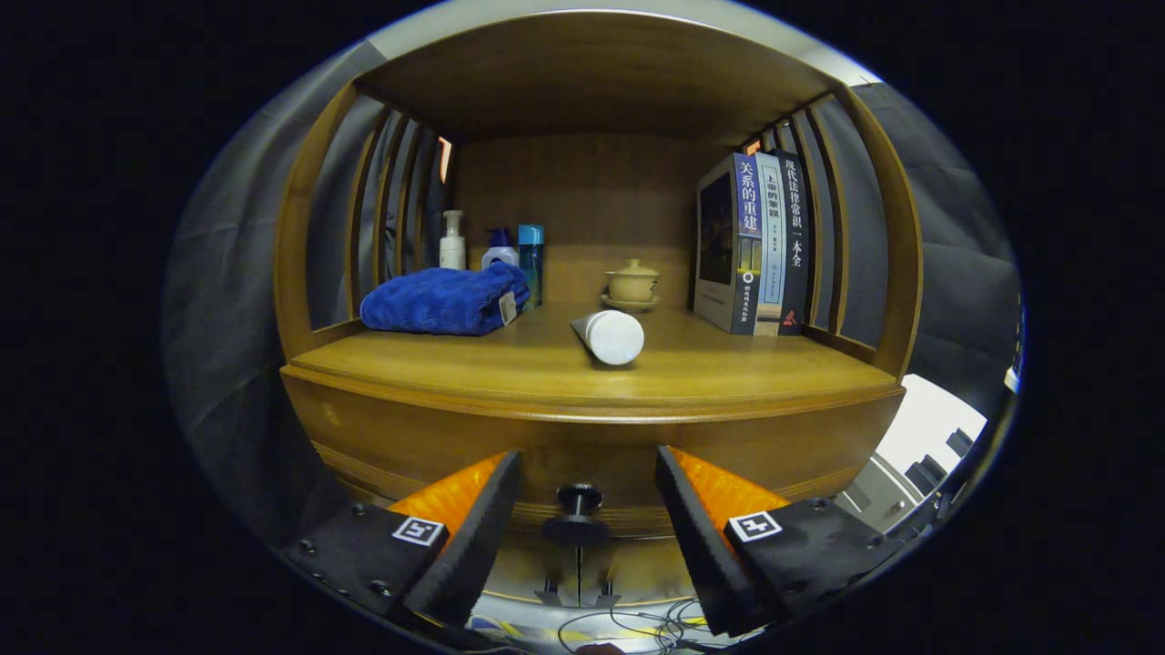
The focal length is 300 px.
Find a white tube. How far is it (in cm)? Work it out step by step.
Location: (610, 336)
Opposite edges: (587, 351), (636, 319)
Size in the image = sqrt((636 - 587)**2 + (351 - 319)**2) = 59 px
Actual size ~ 4.1 cm
Depth = focal length * actual size / size in the image = 300 * 4.1 / 59 = 20.8 cm
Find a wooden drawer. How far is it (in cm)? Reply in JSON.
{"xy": [437, 437], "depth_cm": 14.9}
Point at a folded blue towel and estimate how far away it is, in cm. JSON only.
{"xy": [443, 298], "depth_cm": 25.5}
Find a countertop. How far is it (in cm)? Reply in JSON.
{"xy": [728, 373], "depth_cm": 18.9}
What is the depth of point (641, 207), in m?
0.460
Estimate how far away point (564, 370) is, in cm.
19.2
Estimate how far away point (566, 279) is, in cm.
50.0
